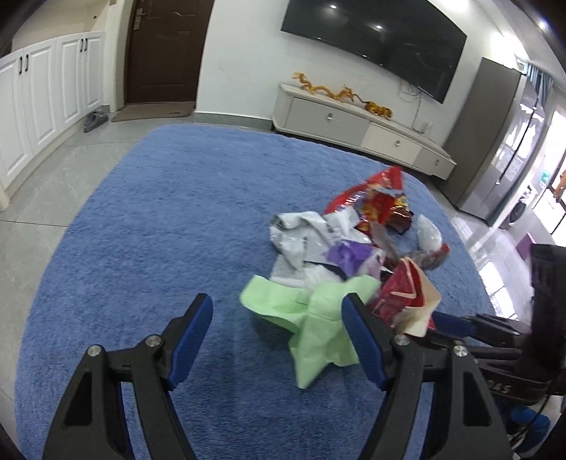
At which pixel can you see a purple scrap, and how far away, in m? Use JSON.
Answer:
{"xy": [347, 256], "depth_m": 0.159}

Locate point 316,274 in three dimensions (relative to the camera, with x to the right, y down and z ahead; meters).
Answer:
(0.025, 0.033, 0.163)

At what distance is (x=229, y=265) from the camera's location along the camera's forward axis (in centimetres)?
17.6

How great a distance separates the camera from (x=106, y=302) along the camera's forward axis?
122 mm

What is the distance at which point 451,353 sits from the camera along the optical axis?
6.0 cm

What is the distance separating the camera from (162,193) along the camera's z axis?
21.4 cm

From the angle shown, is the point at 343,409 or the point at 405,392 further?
the point at 343,409

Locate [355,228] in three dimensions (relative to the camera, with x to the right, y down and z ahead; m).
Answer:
(0.069, -0.002, 0.203)

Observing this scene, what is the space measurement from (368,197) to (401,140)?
5.578 feet

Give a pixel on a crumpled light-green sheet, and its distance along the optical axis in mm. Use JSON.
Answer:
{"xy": [317, 318], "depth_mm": 119}

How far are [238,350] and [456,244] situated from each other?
0.383 meters

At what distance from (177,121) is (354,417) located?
1.909 m

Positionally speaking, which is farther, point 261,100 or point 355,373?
point 261,100

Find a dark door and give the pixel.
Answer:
(162, 48)

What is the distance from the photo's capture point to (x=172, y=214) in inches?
7.82

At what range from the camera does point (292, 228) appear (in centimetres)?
18.3

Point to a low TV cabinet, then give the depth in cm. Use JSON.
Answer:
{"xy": [353, 123], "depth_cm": 137.7}

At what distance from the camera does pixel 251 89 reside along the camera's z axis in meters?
1.370

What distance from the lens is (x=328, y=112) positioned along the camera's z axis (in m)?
1.309

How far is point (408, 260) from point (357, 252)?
0.132 feet

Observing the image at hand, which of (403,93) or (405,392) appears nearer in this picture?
(405,392)
